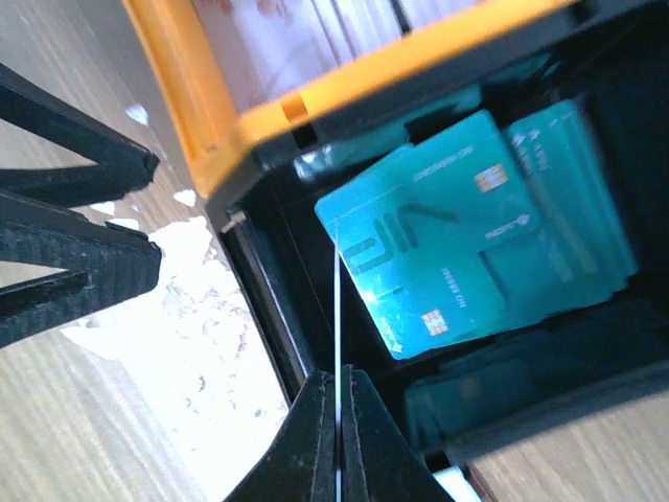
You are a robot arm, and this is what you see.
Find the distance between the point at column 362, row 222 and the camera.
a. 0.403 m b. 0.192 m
b

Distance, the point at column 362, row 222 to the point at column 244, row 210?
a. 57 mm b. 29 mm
a

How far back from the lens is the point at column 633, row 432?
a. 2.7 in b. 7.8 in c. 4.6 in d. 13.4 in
b

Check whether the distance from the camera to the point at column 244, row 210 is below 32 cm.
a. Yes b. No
a

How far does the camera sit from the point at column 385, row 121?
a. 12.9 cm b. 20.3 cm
a

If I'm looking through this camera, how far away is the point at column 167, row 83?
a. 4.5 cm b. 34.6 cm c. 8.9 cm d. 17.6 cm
d

